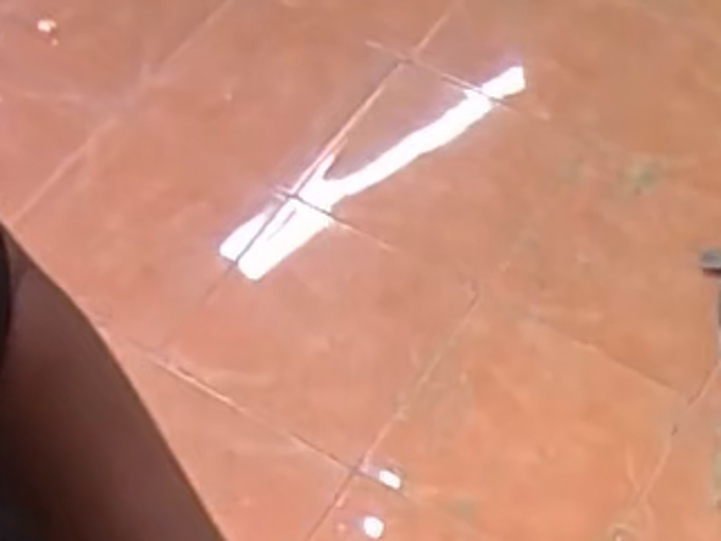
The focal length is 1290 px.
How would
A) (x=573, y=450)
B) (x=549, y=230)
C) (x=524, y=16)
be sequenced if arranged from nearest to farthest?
1. (x=573, y=450)
2. (x=549, y=230)
3. (x=524, y=16)

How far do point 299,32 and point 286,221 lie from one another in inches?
17.20

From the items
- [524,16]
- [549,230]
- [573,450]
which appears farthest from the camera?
[524,16]

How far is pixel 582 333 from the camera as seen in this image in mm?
1653

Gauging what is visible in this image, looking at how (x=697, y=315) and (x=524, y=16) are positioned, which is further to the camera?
(x=524, y=16)

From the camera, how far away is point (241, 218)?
1.64m

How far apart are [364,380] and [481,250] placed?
0.26m

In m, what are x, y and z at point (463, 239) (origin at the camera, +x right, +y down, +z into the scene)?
(0.139, -0.042, 1.731)

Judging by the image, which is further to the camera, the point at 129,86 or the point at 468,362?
the point at 129,86

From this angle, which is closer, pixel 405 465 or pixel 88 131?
pixel 405 465

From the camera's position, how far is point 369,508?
4.914ft

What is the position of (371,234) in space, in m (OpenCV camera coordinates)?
(0.015, -0.048, 1.739)

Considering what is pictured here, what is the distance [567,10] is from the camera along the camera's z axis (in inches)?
77.64

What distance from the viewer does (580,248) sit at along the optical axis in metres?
1.72

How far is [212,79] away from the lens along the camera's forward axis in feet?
6.63

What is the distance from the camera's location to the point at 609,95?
6.004 ft

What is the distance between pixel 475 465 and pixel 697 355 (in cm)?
32.4

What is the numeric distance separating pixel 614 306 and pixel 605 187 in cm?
18.4

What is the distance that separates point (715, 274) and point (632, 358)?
16.6 centimetres

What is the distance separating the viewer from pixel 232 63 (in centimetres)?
200.7

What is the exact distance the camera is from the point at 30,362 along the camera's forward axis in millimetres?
452

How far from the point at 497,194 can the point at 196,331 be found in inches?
18.01

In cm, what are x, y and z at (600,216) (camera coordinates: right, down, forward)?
(32.5, -7.3, 173.8)
